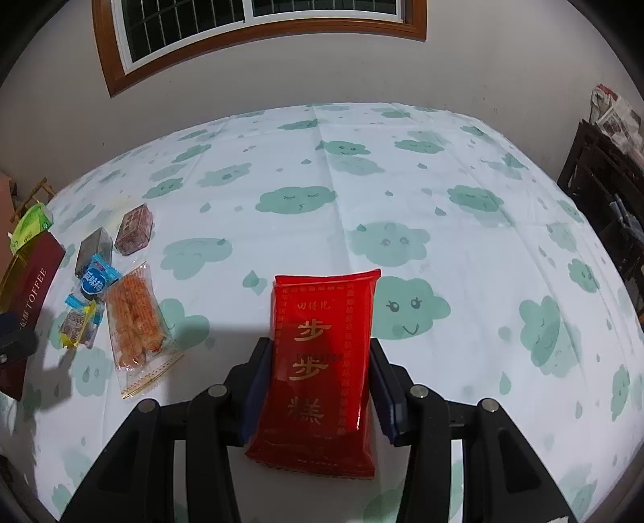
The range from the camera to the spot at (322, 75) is 0.805 m.
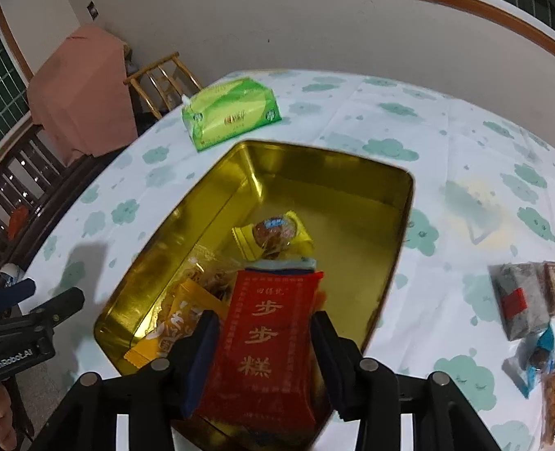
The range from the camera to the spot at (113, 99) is 1.445 m.
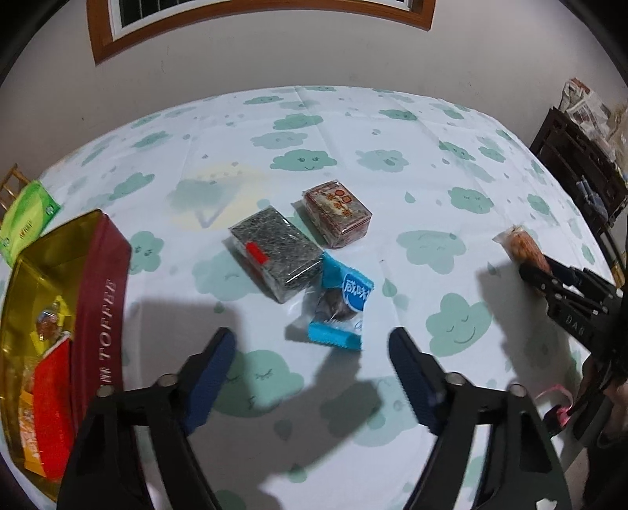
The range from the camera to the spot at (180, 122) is 0.299 m.
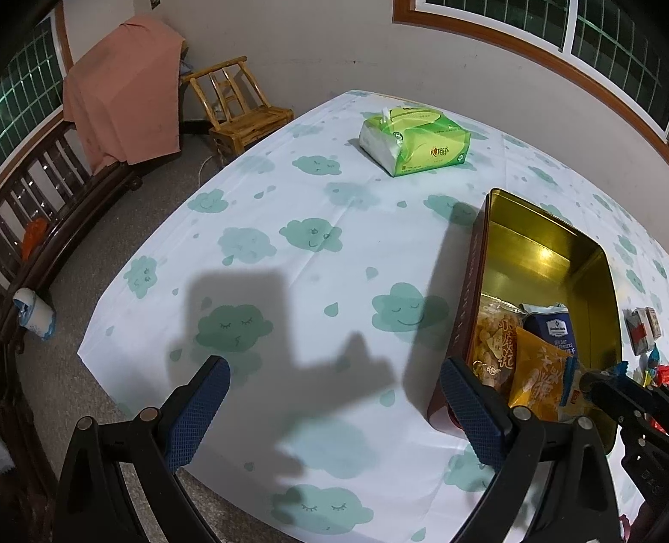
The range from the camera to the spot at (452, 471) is 0.133 m.
